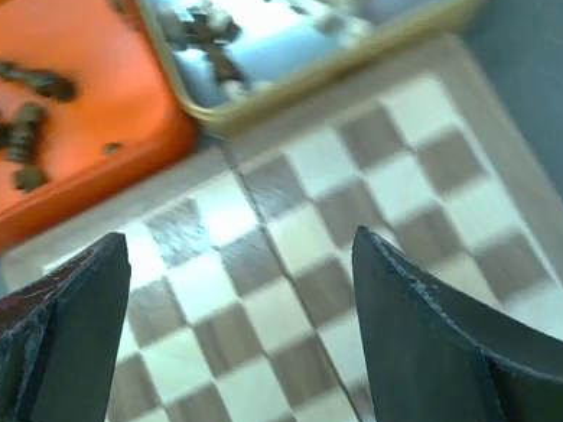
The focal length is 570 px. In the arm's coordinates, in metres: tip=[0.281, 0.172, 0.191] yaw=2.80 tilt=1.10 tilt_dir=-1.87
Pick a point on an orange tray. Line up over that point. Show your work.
Orange tray: at (45, 16)
Spot straight below the gripper: (270, 271)
Gap right in the picture ≈ -0.148 m
Gap up in the picture ≈ 0.166 m
Picture right, in the arm's axes = (cos(yaw), sin(yaw)) = (cos(2.80), sin(2.80)) = (-0.942, 0.335)
Picture up, in the arm's axes = (-sin(yaw), cos(yaw)) = (-0.335, -0.942)
Move = gap right × picture right + gap up × picture up = -0.148 × (-0.942, 0.335) + 0.166 × (-0.335, -0.942) = (0.084, -0.206) m
New position = tip + move = (0.281, 0.172) + (0.084, -0.206) = (0.365, -0.034) m
Length of the move = √(0.084² + (-0.206)²) = 0.222 m
Lined up to begin with (within 0.02 m)? 0.222 ≥ 0.02, so no
